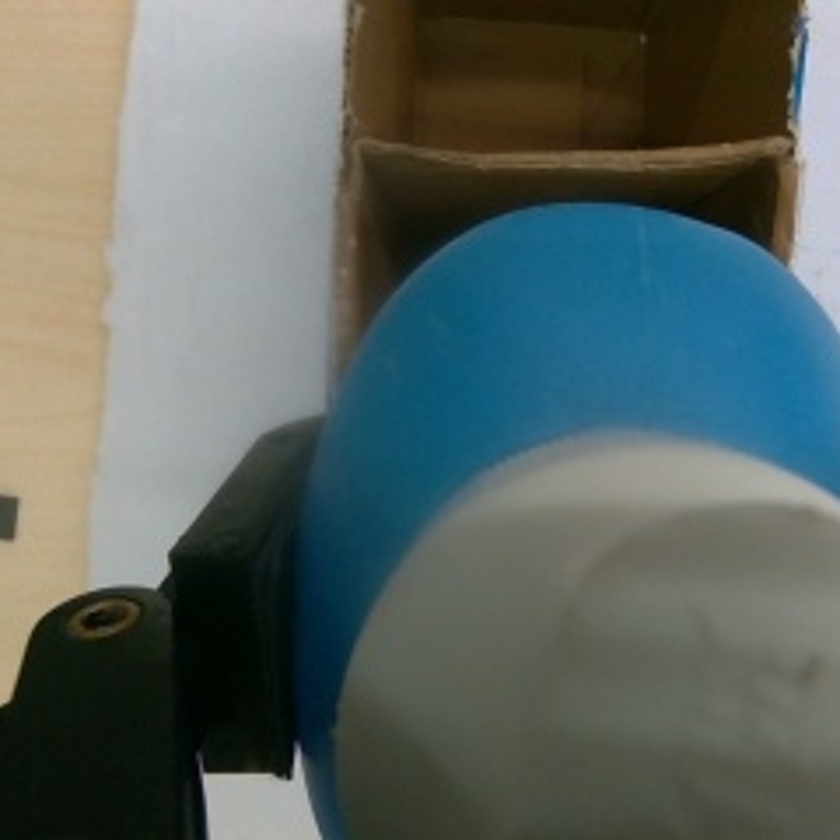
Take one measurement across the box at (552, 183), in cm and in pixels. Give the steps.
Actual size ~ 9.7 cm
Edges: (341, 183), (796, 183)
Apparent size = 796 - 341 = 455 px
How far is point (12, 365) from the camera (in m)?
0.336
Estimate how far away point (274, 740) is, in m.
0.085
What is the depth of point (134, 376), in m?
0.323
